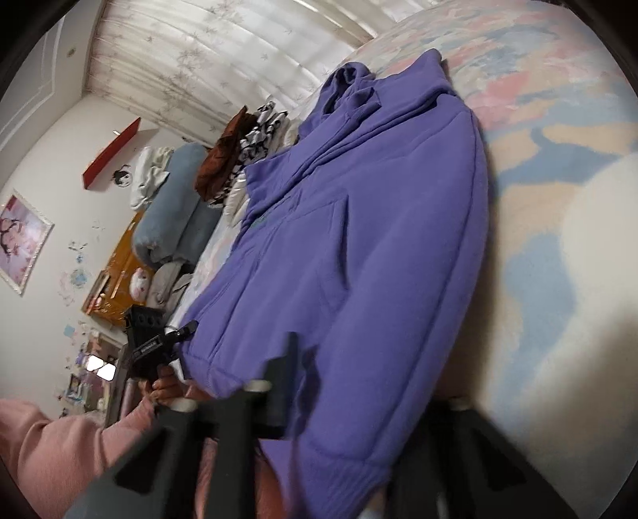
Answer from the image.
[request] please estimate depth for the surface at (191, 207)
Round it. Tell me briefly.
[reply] Roughly 103 cm.
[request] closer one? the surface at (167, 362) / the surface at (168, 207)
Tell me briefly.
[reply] Going with the surface at (167, 362).
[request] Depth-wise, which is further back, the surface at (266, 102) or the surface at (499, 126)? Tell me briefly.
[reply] The surface at (266, 102), I'd say.
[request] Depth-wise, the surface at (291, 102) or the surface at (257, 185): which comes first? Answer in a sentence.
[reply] It's the surface at (257, 185).
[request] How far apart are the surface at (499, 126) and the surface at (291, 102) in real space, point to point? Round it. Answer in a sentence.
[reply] That's roughly 164 cm.
